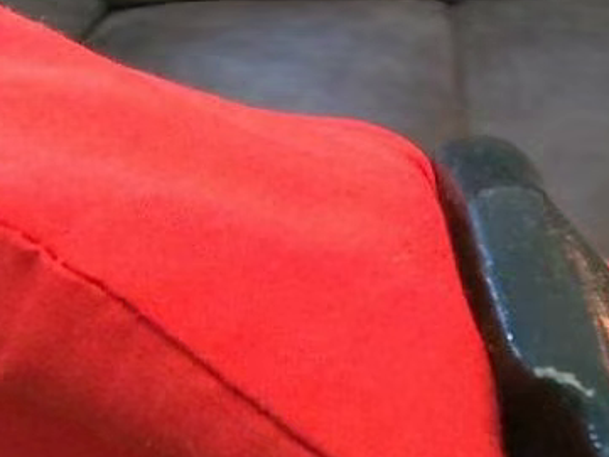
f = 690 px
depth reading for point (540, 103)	0.667 meters
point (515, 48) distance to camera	0.765 meters
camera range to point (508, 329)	0.056 meters
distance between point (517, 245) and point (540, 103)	0.656 meters
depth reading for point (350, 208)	0.064 meters
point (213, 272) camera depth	0.056 meters
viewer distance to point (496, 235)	0.063 meters
